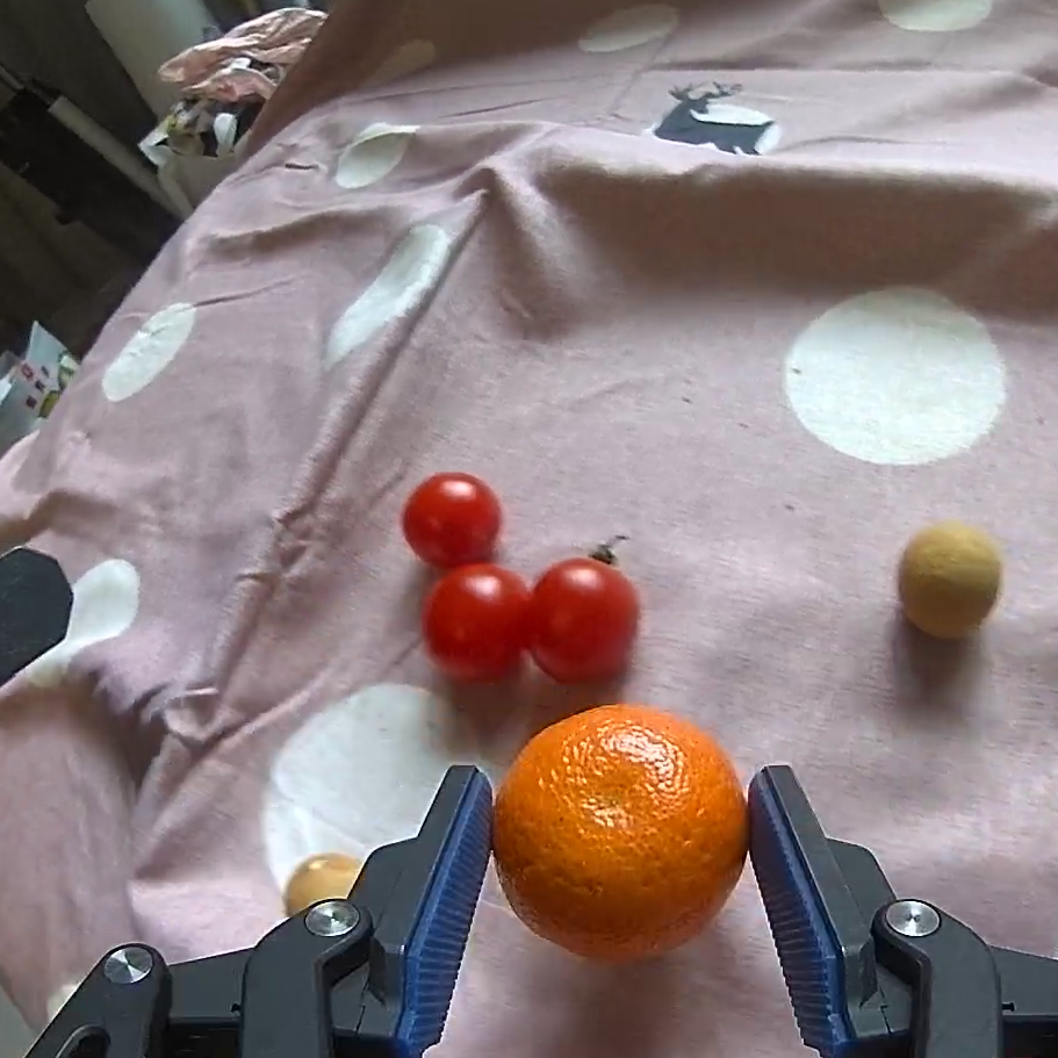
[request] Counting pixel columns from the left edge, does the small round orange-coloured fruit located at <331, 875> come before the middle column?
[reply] yes
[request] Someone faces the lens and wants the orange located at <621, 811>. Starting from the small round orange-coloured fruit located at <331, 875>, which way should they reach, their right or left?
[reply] left
